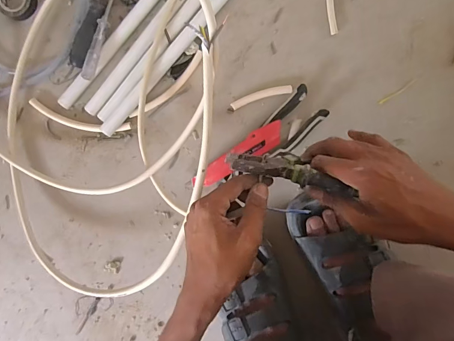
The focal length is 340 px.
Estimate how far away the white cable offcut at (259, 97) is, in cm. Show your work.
Opposite edges: (229, 106), (292, 86)
Real span ≈ 9.4 cm
Span in the image = √((292 − 229)² + (106 − 86)²) = 66 px
Distance from the camera = focal length × real span ÷ span in the image = 340 × 9.4 ÷ 66 = 48.4 cm
